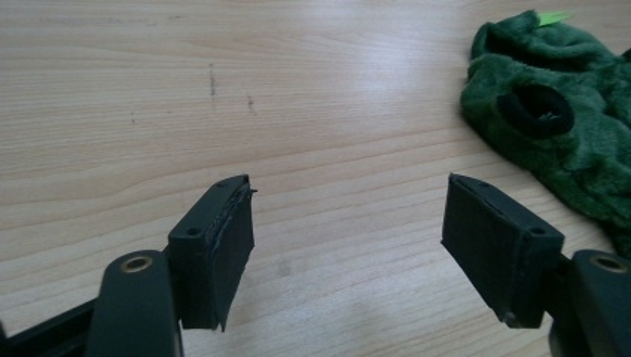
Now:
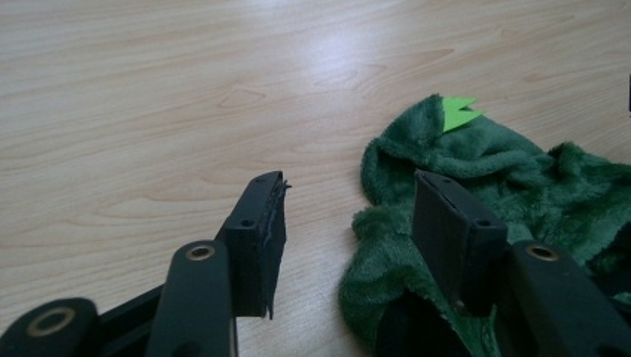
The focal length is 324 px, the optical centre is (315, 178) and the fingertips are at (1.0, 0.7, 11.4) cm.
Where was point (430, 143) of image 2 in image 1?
[528, 31]
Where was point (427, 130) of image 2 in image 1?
[526, 23]
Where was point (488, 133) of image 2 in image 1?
[574, 30]
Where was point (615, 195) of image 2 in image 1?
out of view
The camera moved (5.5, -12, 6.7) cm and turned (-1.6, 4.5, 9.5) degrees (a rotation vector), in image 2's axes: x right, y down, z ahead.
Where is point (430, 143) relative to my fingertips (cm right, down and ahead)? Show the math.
Match in image 1: (528, 31)
Lens distortion: small
With the camera's turn undone = (528, 31) rotated by (1.6, -4.5, -9.5) degrees = (470, -4)
Shift in y = -4 − 143 = -147 px
Pixels from centre = -4 − 178 = -182 px
Depth = (focal length × move down − pixels from centre × move ahead) ÷ shift = (324 × (-12) − (-182) × 6.7) ÷ (-147) = (-3888 − (-1219.4)) ÷ (-147) = -2668.6 ÷ (-147) = 18.2 cm
Right of the camera = (x − centre x) × depth ÷ focal length = (430 − 315) × 18.2 ÷ 324 = 6.5 cm
Down from the camera = (y − centre y) × depth ÷ focal length = (143 − 178) × 18.2 ÷ 324 = -2.0 cm
Offset = (right, down, depth) − fingertips = (6.5, -2.0, 18.2) − (1.0, 0.7, 11.4) = (5.5, -2.7, 6.8) cm
Between the fingers? no
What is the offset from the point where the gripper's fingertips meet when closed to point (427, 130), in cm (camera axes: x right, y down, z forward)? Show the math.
Match in image 1: (526, 23)
Lens distortion: small
With the camera's turn undone = (526, 23) rotated by (1.6, -4.5, -9.5) degrees = (467, -11)
Shift in y = -11 − 130 = -141 px
Pixels from centre = -11 − 178 = -189 px
Depth = (focal length × move down − pixels from centre × move ahead) ÷ shift = (324 × (-12) − (-189) × 6.7) ÷ (-141) = (-3888 − (-1266.3)) ÷ (-141) = -2621.7 ÷ (-141) = 18.6 cm
Right of the camera = (x − centre x) × depth ÷ focal length = (427 − 315) × 18.6 ÷ 324 = 6.4 cm
Down from the camera = (y − centre y) × depth ÷ focal length = (130 − 178) × 18.6 ÷ 324 = -2.8 cm
Offset = (right, down, depth) − fingertips = (6.4, -2.8, 18.6) − (1.0, 0.7, 11.4) = (5.4, -3.5, 7.2) cm
Between the fingers? no
